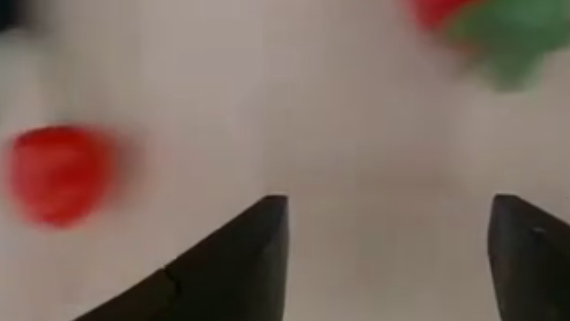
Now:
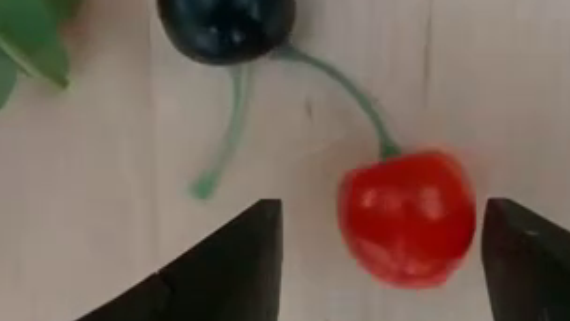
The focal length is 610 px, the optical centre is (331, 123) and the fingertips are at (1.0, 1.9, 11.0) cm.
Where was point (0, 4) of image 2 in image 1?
out of view
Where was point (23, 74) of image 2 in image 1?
out of view
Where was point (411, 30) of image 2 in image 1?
[118, 18]
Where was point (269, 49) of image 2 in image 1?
[3, 29]
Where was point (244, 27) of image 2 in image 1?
out of view
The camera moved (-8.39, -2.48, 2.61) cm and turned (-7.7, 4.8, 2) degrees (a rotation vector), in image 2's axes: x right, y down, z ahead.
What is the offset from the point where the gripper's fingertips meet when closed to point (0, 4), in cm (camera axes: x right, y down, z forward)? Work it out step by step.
Same point in image 1: out of view, so can't triangulate
Estimated depth ≈ 10.3 cm
Right of the camera = (x - centre x) * depth / focal length = (0 - 331) * 10.3 / 610 = -5.6 cm
Down from the camera = (y - centre y) * depth / focal length = (4 - 123) * 10.3 / 610 = -2.0 cm
Offset = (right, down, depth) - fingertips = (-5.6, -2.0, 10.3) - (1.0, 1.9, 11.0) = (-6.6, -3.9, -0.7) cm
Between the fingers? no
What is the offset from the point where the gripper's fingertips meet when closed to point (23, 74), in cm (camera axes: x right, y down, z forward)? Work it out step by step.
Same point in image 1: out of view, so can't triangulate
Estimated depth ≈ 13.1 cm
Right of the camera = (x - centre x) * depth / focal length = (23 - 331) * 13.1 / 610 = -6.6 cm
Down from the camera = (y - centre y) * depth / focal length = (74 - 123) * 13.1 / 610 = -1.1 cm
Offset = (right, down, depth) - fingertips = (-6.6, -1.1, 13.1) - (1.0, 1.9, 11.0) = (-7.6, -3.0, 2.1) cm
Between the fingers? no
